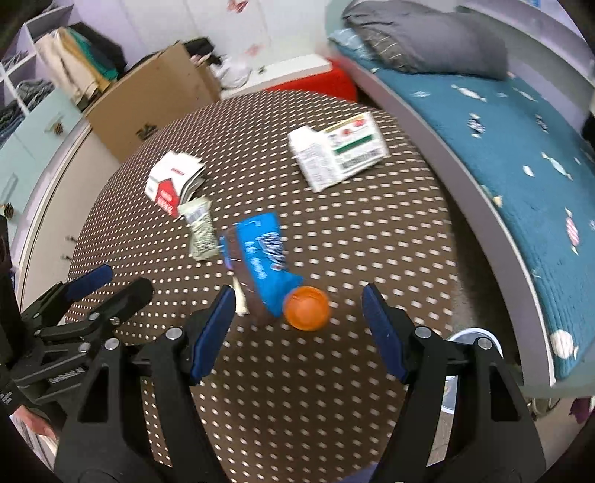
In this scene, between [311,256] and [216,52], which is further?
[216,52]

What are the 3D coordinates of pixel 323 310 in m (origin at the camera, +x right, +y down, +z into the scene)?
(0.016, 0.054, 0.145)

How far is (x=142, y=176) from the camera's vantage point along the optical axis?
30.7cm

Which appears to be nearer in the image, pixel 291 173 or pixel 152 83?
pixel 291 173

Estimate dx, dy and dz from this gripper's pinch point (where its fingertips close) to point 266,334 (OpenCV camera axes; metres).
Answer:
(-0.026, 0.041, 0.026)

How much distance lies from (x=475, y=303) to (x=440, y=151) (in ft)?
1.966

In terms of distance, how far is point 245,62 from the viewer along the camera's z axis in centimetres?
114.8

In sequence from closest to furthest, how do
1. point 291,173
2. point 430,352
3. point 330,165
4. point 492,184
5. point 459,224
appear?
point 430,352, point 330,165, point 291,173, point 492,184, point 459,224

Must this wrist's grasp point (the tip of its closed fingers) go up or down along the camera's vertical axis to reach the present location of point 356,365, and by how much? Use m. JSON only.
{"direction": "down", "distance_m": 0.055}

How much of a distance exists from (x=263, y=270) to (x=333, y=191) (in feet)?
0.318

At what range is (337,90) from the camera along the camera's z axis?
3.726 feet

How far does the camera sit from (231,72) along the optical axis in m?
1.023

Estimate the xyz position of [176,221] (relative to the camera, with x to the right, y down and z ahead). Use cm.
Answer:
(-13.9, -0.8, 23.2)

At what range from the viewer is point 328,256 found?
17.4 centimetres

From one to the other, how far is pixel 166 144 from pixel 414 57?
3.322 ft

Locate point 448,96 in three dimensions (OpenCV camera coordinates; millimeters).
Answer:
(605, -538, 670)

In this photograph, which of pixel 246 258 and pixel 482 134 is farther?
pixel 482 134

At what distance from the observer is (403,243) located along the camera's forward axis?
0.165m

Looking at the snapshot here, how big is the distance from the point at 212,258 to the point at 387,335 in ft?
0.540

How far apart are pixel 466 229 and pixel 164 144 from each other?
3.625 feet

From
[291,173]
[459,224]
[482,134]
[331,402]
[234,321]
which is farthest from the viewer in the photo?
[459,224]

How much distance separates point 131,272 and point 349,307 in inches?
9.52

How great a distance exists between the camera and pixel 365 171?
0.208m

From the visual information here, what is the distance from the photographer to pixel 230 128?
298 mm

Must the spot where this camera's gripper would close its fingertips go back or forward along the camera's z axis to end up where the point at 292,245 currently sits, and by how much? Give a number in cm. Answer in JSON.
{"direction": "forward", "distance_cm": 5.7}

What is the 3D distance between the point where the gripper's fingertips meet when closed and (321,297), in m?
0.026

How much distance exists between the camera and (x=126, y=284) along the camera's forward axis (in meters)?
0.207
